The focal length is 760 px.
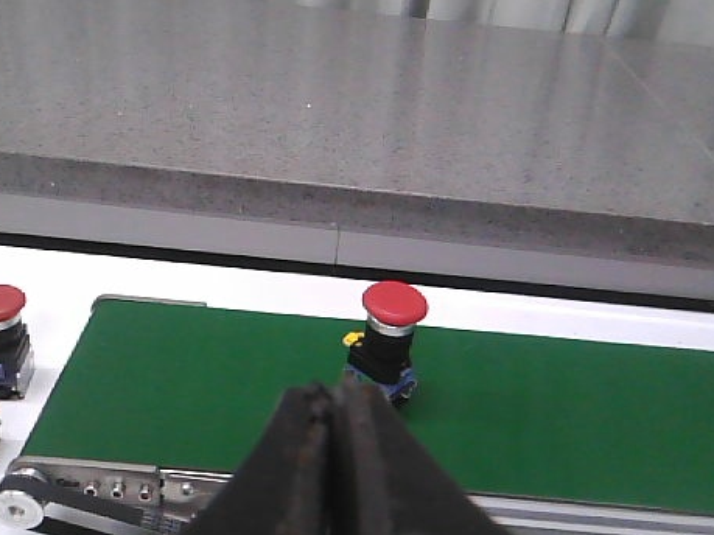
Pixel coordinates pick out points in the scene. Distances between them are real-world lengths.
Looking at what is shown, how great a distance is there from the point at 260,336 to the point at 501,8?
2.881 feet

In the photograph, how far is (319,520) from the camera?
0.090 meters

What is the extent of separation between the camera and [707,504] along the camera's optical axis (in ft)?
1.398

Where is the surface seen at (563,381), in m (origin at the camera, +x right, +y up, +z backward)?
(0.134, -0.074, -0.503)

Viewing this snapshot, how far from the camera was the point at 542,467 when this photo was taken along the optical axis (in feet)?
1.433

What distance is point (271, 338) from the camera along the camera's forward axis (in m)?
0.512

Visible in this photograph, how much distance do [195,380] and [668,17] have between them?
43.01 inches

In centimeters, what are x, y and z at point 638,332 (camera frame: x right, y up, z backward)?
(24.6, -5.6, -68.2)

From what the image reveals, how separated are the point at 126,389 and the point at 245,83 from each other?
1.614 ft

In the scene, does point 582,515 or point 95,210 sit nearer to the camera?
point 582,515

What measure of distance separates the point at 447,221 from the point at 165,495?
1.174ft

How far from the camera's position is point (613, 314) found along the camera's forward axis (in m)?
0.703

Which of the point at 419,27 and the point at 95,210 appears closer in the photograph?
the point at 95,210

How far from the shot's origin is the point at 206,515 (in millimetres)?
79

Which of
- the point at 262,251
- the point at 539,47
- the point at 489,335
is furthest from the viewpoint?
the point at 539,47

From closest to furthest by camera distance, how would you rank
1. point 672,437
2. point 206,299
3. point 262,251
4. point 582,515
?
point 582,515
point 672,437
point 206,299
point 262,251

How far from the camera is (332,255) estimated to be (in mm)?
708

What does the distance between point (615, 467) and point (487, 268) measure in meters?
0.291

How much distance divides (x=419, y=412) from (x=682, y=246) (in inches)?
13.48

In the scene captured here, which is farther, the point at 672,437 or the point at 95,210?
the point at 95,210

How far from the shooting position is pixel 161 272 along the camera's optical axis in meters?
0.685

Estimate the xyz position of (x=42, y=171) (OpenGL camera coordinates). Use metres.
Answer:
(-0.273, 0.083, -0.656)

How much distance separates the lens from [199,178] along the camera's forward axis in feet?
2.149
